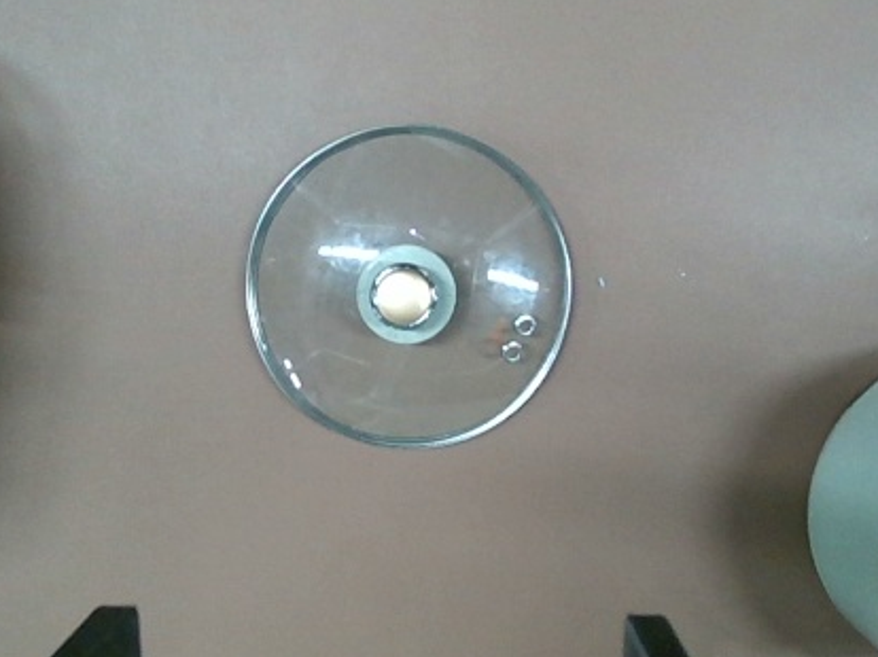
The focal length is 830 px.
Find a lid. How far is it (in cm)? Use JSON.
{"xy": [408, 287], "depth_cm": 55.8}
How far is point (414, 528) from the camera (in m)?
0.642
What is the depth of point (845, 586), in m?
0.556
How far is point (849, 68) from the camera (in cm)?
58.1
